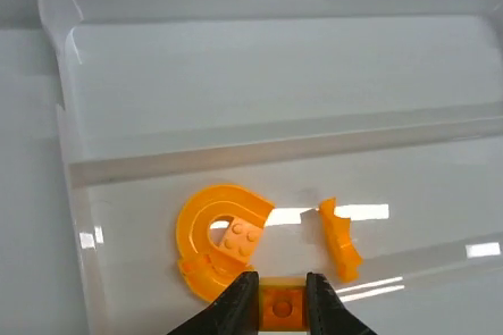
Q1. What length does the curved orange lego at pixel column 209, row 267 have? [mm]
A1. 55

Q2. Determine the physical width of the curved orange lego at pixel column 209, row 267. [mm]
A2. 37

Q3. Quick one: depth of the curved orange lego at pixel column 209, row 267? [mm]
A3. 209

